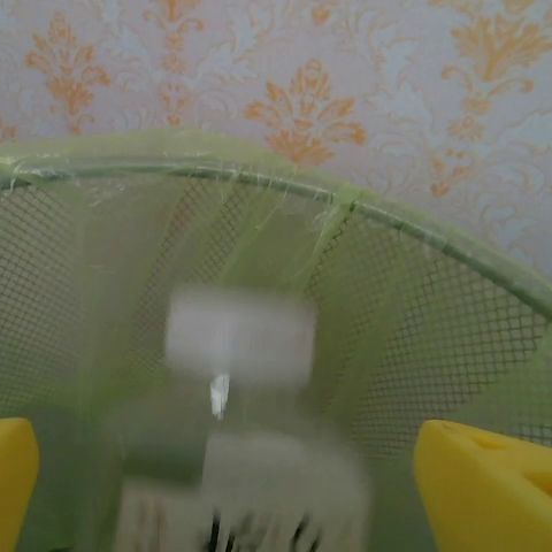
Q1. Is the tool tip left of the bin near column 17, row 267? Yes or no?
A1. no

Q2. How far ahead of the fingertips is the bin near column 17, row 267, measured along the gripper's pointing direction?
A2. To be level with the bin near column 17, row 267, the gripper must still advance 0.093 meters.

